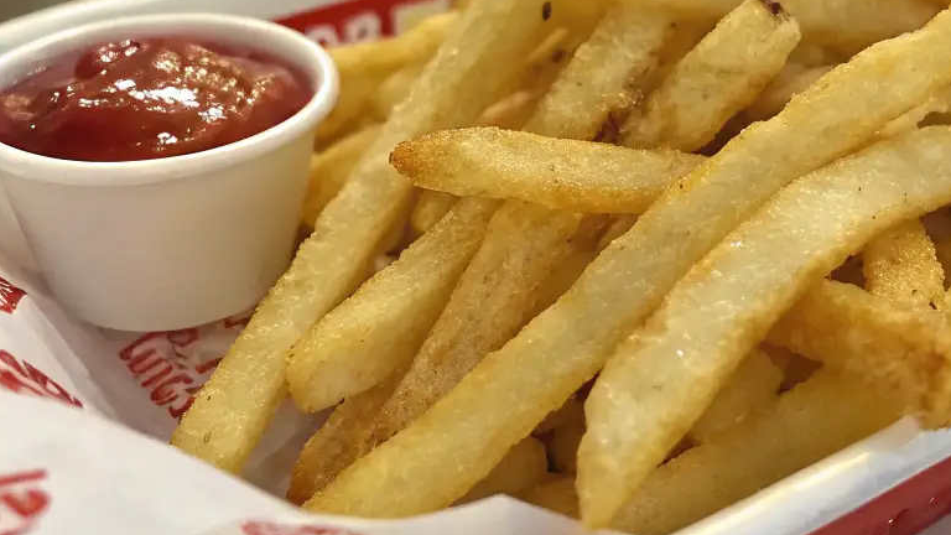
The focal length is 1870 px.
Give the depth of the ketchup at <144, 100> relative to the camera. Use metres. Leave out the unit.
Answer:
0.304
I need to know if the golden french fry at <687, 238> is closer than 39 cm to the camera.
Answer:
yes
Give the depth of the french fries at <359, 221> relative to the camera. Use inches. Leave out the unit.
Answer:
11.4
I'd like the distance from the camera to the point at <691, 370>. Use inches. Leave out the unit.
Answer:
9.6
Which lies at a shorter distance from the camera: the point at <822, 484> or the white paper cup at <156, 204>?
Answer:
point at <822, 484>
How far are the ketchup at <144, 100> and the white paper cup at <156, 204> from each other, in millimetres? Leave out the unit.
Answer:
19
